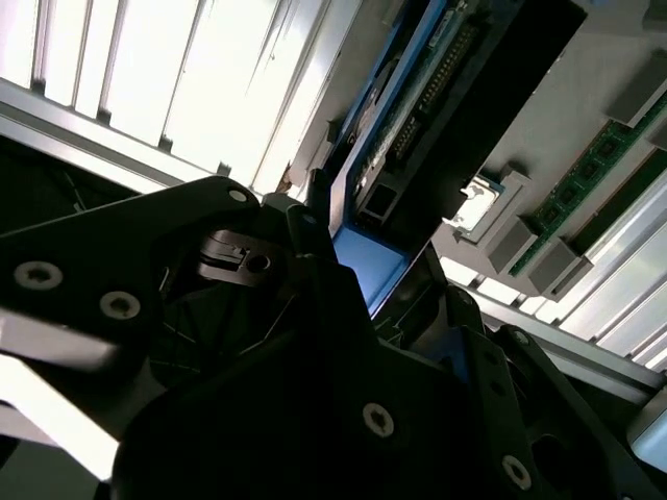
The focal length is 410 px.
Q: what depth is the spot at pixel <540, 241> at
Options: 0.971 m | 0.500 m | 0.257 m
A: 0.257 m
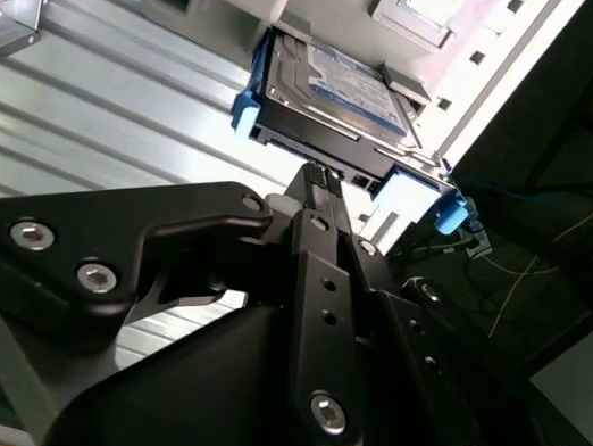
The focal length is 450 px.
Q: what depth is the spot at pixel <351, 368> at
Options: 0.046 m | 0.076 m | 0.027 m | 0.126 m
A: 0.076 m
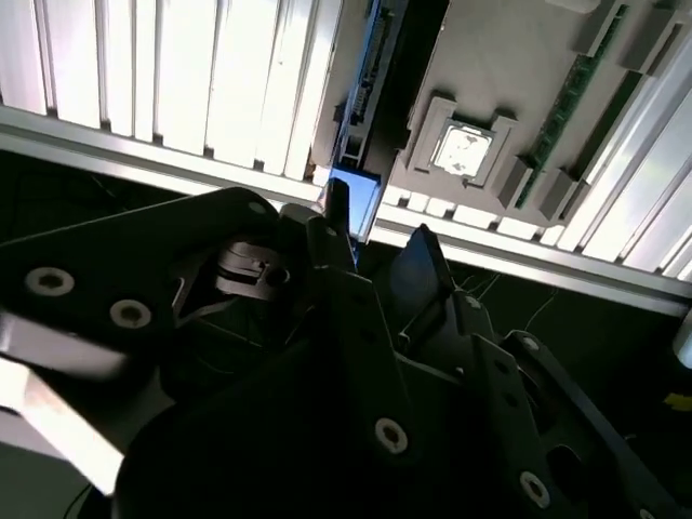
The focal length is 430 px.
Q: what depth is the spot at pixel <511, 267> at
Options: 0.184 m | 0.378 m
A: 0.378 m
